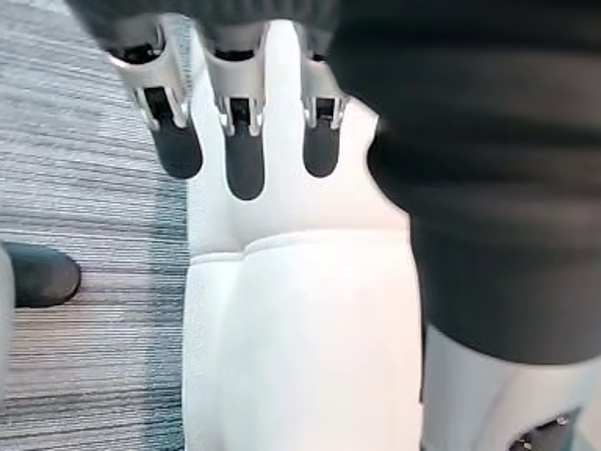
I'd like the distance from the camera to the spot at pixel (340, 14).
Its depth is about 3 inches.
The spot at pixel (359, 282) vs the spot at pixel (216, 243): is the first one farther from the camera? (yes/no)
No.
Please report the distance between the lens and the spot at pixel (302, 418).
About 11 inches from the camera.
Quick check: how far is the spot at pixel (521, 398) from the spot at pixel (147, 44)?
roughly 4 inches
Of the two, the spot at pixel (135, 257) and the spot at pixel (521, 398), which is closest to the camera?
The spot at pixel (521, 398) sits closer.
Say the depth of the spot at pixel (147, 44).
Roughly 5 inches.
What's the as-the-crow-flies distance from the spot at pixel (216, 243) to the spot at pixel (302, 418)?
~8 inches
